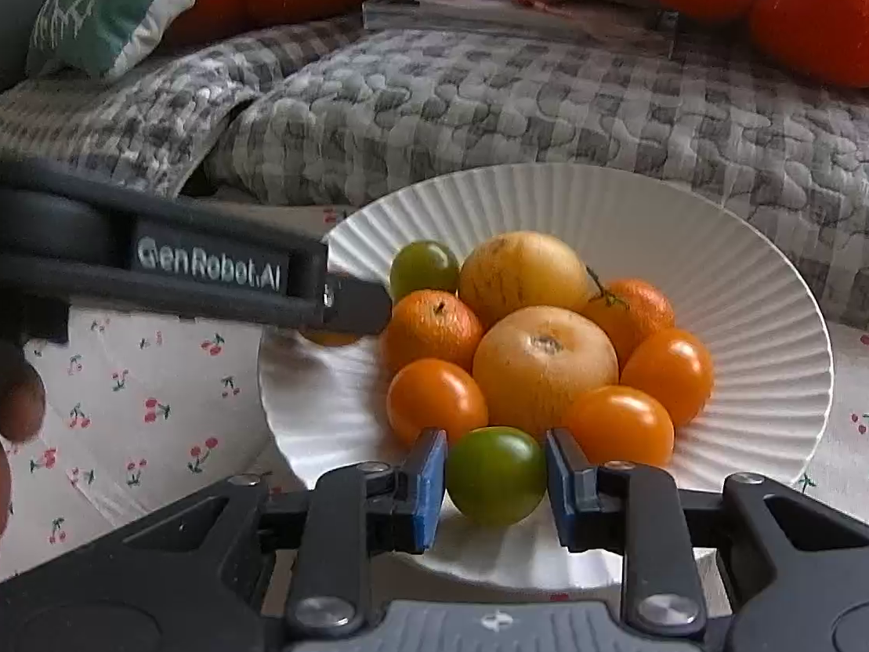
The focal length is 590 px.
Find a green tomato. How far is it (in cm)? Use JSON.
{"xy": [497, 475], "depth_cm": 13.1}
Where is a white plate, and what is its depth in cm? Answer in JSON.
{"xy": [749, 275], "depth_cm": 22.8}
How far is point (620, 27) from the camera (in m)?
0.385
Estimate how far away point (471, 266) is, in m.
0.225
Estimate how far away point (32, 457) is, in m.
0.208
